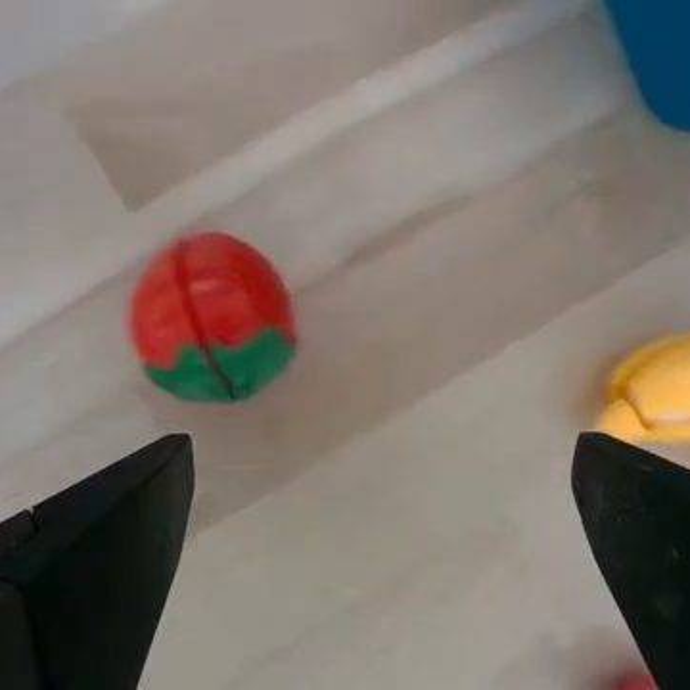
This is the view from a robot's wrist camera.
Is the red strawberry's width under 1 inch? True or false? false
